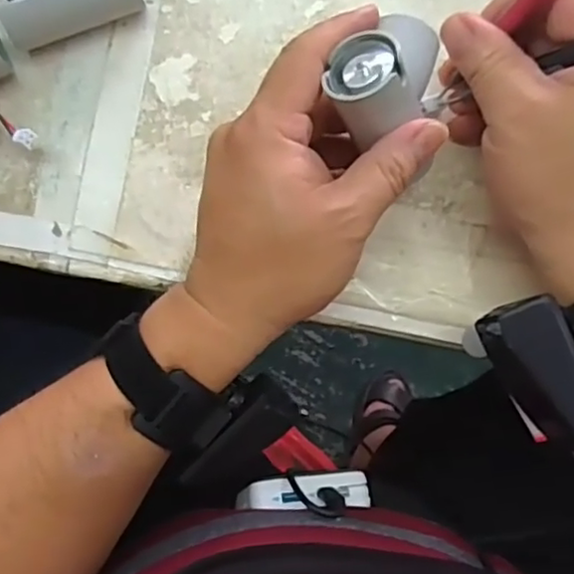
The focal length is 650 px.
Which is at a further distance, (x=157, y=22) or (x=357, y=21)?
(x=157, y=22)

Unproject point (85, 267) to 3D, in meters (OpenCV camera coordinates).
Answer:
(-0.112, -0.011, 0.352)

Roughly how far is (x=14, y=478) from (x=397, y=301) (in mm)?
211

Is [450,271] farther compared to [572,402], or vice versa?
[450,271]

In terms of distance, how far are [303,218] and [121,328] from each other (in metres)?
0.11

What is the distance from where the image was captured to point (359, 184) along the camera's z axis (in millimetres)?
283

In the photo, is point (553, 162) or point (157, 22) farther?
point (157, 22)

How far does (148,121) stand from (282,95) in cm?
11.0

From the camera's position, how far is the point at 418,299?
35.4 centimetres

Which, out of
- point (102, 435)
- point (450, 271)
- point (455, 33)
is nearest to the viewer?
point (102, 435)

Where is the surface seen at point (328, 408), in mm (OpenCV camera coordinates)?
(69, 203, 1080)

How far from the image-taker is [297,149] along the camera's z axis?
278 millimetres

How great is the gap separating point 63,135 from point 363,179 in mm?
177

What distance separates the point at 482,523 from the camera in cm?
78.1

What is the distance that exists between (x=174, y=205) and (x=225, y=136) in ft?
0.26

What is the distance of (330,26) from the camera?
0.29 meters

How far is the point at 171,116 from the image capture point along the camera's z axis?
1.184 feet

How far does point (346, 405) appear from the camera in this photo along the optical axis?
3.548 feet

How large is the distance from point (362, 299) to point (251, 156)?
0.12 m

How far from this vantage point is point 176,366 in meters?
0.29

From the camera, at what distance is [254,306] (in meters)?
0.28

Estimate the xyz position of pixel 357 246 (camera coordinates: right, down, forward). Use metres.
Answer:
(0.031, -0.018, 0.287)

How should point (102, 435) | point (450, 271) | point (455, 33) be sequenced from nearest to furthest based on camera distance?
point (102, 435)
point (455, 33)
point (450, 271)
